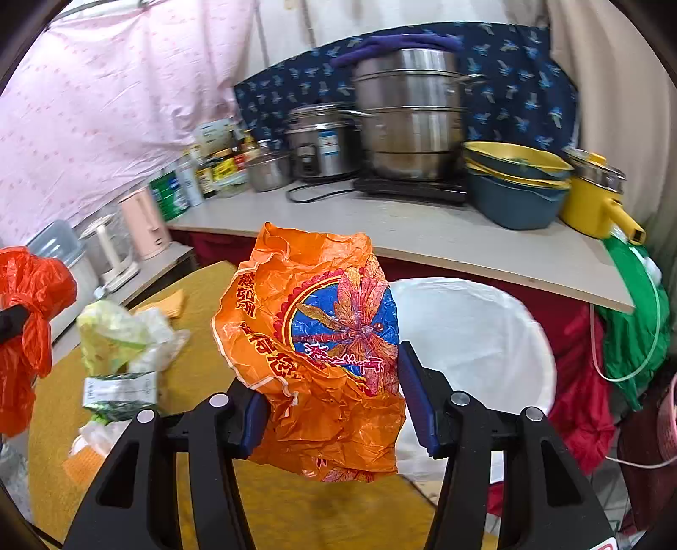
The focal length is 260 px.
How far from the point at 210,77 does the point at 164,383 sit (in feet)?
4.152

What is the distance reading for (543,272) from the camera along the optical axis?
1.011 feet

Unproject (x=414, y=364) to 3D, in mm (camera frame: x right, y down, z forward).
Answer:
(29, 31, 97)

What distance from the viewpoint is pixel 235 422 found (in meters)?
0.068

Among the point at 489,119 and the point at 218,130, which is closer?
the point at 489,119

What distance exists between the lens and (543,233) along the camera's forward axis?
39.6 centimetres

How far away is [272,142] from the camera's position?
3.713ft

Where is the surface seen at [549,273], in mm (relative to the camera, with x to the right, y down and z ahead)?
(315, -17, 304)

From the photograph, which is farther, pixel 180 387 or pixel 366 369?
pixel 180 387

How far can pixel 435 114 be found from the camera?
0.433 m

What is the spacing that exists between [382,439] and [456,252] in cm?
34.7

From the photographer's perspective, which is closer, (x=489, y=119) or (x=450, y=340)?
(x=450, y=340)

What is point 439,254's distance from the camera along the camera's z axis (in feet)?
1.253

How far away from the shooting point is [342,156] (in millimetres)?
732

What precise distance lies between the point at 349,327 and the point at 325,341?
1.3 centimetres

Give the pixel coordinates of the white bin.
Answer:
[478,339]

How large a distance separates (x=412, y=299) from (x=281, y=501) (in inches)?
11.54

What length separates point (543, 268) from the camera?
0.316m

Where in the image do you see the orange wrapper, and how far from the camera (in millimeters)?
[313,347], 100 millimeters
